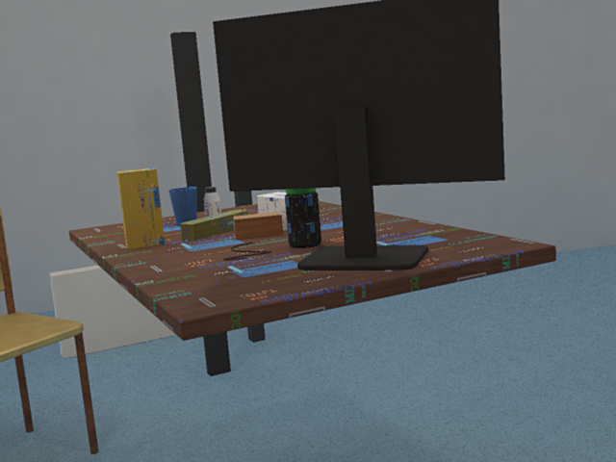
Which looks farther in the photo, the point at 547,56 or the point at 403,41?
the point at 547,56

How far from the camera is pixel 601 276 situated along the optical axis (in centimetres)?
430.2

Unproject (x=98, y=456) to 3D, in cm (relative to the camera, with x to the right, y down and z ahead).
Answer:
(-71.4, 77.0, 253.5)

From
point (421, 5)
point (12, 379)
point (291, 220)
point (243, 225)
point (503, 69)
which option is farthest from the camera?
point (503, 69)

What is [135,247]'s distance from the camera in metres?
1.698

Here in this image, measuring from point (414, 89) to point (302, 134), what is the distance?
22.1 cm

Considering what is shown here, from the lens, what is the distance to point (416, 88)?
129.4cm

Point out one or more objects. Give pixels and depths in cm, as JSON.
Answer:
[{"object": "block", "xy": [258, 225], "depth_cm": 170.9}, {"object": "monitor", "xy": [362, 108], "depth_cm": 130.5}]

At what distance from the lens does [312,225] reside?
1535 millimetres

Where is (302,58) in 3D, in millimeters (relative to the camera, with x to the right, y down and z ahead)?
(-10, -314, 1350)

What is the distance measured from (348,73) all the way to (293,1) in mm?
3348

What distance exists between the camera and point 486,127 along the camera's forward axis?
1.269 m

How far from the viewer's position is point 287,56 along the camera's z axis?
1358 millimetres

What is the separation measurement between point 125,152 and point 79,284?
44.85 inches

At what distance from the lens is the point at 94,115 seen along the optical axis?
4.405m

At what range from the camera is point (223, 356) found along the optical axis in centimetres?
322.0

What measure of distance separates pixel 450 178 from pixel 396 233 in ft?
1.117

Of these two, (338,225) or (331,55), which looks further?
(338,225)
